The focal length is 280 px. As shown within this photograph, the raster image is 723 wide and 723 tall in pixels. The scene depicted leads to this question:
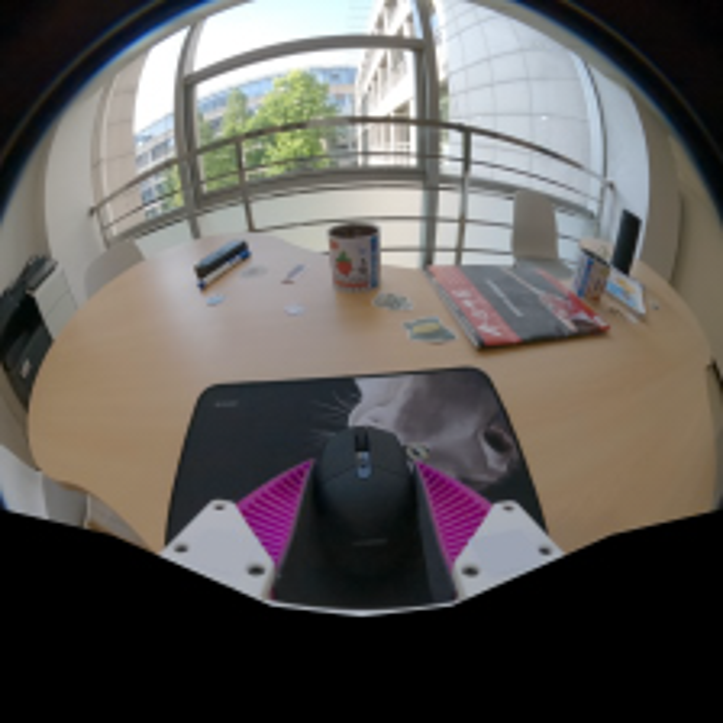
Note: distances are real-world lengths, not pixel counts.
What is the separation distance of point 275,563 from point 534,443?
231 millimetres

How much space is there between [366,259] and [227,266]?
0.998 ft

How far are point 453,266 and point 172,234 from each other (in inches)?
76.03

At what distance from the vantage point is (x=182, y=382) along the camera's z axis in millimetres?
279

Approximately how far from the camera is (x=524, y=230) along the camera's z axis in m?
1.135

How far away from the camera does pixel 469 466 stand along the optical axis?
20.0 cm

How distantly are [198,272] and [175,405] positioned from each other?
12.23 inches

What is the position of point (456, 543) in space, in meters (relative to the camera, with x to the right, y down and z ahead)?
(0.033, 0.063, 0.078)

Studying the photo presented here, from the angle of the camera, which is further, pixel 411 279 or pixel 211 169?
pixel 211 169

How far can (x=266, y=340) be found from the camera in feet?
1.072

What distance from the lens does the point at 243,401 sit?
256 mm

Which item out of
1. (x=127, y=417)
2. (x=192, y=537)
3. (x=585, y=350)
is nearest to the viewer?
(x=192, y=537)

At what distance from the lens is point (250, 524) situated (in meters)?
0.086

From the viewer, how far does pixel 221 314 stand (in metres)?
0.377

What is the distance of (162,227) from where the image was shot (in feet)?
4.663

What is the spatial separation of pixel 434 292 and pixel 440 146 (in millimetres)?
1457

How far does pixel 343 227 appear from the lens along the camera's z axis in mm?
389

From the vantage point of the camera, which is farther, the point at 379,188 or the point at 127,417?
the point at 379,188

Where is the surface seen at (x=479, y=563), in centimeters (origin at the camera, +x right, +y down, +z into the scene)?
(3.7, 6.3, 6.5)

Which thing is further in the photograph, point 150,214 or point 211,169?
point 150,214

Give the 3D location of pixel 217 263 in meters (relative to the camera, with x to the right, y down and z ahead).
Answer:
(-0.279, -0.189, 0.473)

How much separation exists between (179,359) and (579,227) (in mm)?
2617

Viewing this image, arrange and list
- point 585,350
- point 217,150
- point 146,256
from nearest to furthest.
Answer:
1. point 585,350
2. point 217,150
3. point 146,256
